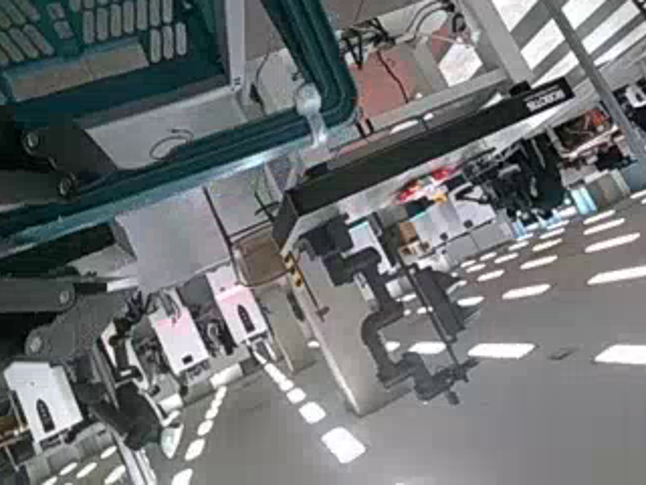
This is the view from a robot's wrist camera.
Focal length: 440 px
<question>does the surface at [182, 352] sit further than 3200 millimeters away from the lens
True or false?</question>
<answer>true</answer>
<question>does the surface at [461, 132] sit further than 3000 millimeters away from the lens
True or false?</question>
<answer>false</answer>
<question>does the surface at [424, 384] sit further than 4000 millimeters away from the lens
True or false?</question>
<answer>false</answer>
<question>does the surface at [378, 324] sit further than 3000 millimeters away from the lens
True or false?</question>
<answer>false</answer>
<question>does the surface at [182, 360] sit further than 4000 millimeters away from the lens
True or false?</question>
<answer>true</answer>
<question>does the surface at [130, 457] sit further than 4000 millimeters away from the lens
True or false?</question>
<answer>false</answer>
